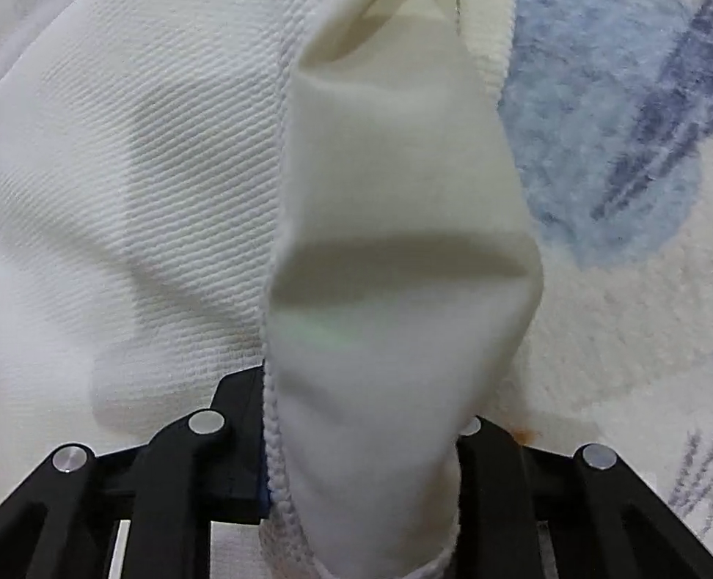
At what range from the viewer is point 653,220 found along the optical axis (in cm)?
10.7

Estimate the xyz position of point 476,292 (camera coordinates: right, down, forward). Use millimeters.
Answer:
(18, 1, 67)

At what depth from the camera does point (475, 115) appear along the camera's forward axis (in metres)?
0.065

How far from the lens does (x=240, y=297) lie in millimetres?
116

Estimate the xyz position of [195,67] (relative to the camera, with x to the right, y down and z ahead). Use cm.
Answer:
(-4.2, -5.7, 10.2)

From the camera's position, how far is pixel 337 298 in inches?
2.68

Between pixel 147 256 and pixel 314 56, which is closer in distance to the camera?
pixel 314 56

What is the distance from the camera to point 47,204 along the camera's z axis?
128 mm

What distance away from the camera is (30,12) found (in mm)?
153

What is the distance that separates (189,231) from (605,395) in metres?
0.127

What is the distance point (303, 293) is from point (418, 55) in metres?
0.042

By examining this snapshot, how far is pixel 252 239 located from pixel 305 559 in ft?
0.247

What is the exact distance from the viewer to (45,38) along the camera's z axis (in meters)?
0.120

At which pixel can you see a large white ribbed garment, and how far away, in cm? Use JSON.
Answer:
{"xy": [152, 131], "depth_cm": 11.0}

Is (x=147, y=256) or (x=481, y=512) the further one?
(x=147, y=256)

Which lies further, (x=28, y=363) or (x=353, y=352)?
(x=28, y=363)

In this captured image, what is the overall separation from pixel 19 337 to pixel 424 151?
17.7 centimetres

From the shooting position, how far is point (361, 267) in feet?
0.219
